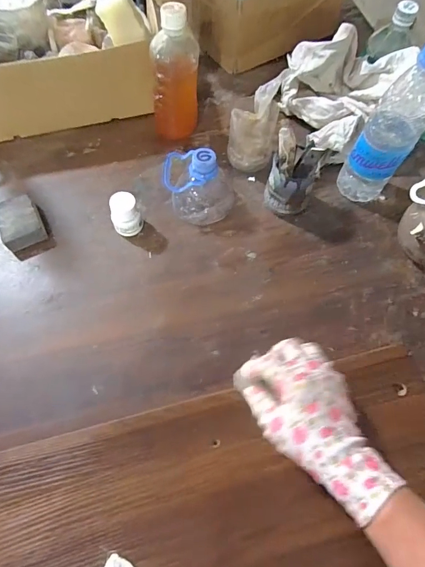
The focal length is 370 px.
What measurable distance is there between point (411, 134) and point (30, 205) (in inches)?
19.49

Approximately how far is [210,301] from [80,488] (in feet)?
0.812

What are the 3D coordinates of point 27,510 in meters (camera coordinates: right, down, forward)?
(-0.180, 0.221, 0.365)

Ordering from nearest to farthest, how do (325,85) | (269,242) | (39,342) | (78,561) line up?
(78,561) → (39,342) → (269,242) → (325,85)

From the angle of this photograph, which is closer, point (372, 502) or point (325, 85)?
point (372, 502)

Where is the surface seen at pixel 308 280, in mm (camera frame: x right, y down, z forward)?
(126, -4, 493)

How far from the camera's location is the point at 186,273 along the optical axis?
498mm

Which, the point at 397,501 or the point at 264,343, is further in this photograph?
the point at 264,343

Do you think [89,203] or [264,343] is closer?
[264,343]

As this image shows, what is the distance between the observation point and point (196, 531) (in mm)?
359

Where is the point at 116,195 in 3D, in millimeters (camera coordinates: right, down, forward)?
(-123, -113, 479)

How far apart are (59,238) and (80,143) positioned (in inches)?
6.91

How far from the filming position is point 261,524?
35.9cm

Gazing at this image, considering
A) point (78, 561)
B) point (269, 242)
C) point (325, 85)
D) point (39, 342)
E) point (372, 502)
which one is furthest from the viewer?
point (325, 85)

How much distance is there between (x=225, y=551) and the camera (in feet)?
1.150

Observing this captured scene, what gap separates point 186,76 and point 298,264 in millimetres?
299

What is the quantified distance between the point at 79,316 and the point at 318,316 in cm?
30.2

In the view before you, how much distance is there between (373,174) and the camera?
0.495m

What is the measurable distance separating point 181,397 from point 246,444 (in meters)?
0.085

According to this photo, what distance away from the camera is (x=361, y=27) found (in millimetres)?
722

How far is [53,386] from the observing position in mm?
422

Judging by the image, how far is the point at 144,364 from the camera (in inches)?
17.15

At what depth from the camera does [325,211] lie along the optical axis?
0.535 meters
